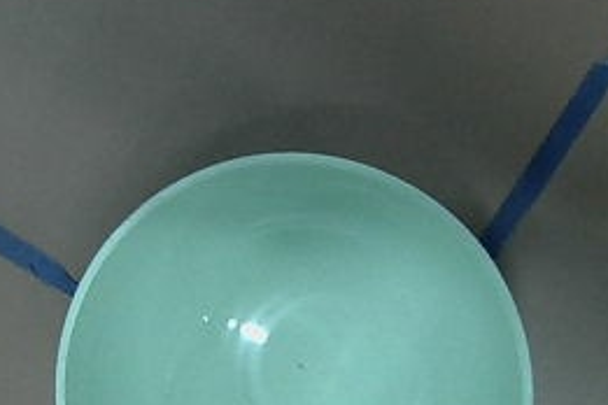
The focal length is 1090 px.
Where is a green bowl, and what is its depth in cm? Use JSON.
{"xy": [297, 389], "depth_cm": 38.3}
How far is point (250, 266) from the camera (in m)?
0.372
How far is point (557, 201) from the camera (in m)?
0.385
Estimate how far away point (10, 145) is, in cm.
39.3
